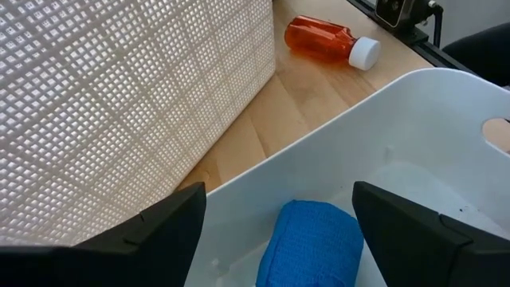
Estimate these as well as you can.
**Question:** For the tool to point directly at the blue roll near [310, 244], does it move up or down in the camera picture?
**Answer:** down

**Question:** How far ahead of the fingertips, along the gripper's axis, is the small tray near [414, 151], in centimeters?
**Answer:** 7.8cm

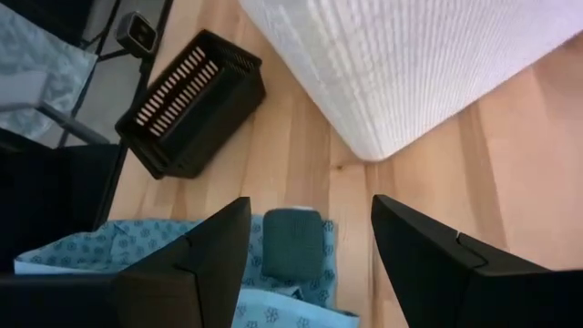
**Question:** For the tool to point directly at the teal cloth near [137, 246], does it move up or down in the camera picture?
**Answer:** down

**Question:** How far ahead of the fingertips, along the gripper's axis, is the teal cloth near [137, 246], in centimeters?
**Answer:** 16.3cm

